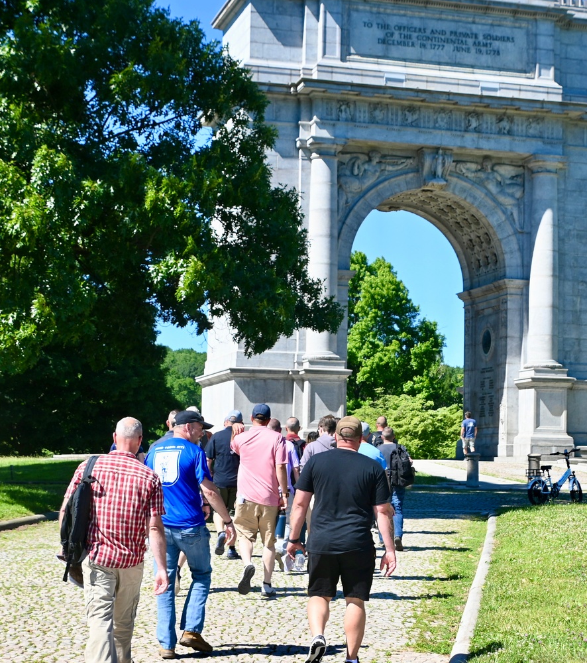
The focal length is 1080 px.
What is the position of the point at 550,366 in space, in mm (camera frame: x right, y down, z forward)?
(7970, 1097, 33351)

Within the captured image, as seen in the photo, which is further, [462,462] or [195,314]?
[462,462]

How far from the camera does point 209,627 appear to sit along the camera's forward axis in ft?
30.6

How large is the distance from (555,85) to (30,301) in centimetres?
2210

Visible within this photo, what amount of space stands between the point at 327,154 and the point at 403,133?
2586 mm

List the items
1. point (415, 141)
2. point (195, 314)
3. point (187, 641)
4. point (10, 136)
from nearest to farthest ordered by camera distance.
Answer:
point (187, 641)
point (10, 136)
point (195, 314)
point (415, 141)

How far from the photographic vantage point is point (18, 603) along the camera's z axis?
10.2m

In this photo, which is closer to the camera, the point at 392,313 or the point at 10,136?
the point at 10,136

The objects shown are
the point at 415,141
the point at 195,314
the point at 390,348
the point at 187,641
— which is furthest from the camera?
the point at 390,348

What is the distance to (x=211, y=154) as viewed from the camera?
2005 cm

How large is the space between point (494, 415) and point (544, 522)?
19350 mm

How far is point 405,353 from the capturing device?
5855 cm

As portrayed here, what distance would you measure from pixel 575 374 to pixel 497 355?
2.59 m

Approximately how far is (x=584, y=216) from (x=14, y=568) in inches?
1035

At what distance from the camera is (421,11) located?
33428 millimetres

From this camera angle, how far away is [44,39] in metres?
18.0

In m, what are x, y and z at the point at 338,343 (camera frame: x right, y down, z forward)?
(1.37, 0.35, 32.58)

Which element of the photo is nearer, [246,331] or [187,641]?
[187,641]

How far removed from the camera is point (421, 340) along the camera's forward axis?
2339 inches

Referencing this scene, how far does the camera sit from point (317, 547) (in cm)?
749

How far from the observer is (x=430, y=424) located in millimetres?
46013

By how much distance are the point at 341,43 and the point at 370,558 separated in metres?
27.3

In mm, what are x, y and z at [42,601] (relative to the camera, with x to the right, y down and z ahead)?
(-2425, 2598, 10386)
